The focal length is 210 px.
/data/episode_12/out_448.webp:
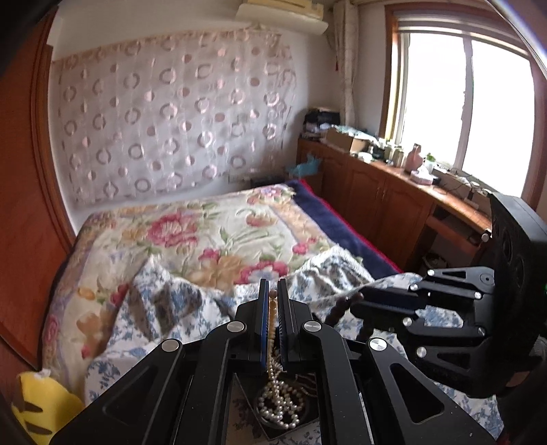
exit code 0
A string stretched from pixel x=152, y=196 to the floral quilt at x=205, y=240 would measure 1.20 m.
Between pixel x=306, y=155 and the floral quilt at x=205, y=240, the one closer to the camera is the floral quilt at x=205, y=240.
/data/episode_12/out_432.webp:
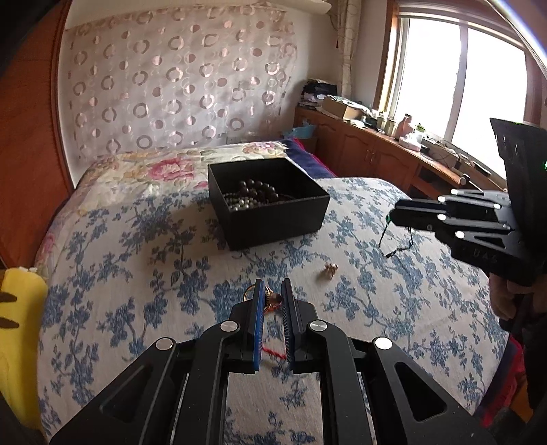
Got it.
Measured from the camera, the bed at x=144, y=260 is 0.21 m away.
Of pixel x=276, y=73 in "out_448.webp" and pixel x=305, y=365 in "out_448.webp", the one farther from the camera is pixel x=276, y=73 in "out_448.webp".
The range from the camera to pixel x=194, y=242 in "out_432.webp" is 0.24 m.
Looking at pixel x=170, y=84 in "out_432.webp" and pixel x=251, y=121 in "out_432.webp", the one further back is pixel x=251, y=121 in "out_432.webp".
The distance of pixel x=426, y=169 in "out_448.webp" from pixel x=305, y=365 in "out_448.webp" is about 1.59 m.
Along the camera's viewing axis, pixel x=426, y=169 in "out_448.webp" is 1.14 m out.
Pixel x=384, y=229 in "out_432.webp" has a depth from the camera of 0.31 m.
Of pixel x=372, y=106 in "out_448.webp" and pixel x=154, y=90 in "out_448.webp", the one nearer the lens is pixel x=154, y=90 in "out_448.webp".
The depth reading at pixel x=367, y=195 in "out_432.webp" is 0.39 m.
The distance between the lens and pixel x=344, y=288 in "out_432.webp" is 0.21 m.
